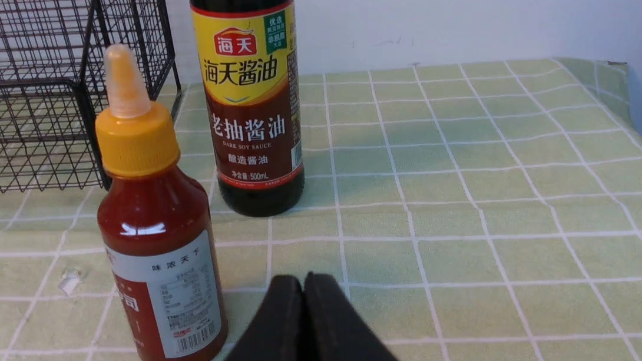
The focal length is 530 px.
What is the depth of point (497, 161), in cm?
42.9
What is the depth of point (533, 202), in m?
0.38
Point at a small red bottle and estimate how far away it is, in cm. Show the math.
Pixel: (159, 248)
Opposite edges: (97, 217), (208, 199)
Size in the image = sqrt((208 - 97)^2 + (217 - 199)^2) = 112 px
Real size: about 5.0 cm
Depth = focal length * real size / size in the image = 530 * 5.0 / 112 = 23.7 cm
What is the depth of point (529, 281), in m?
0.32
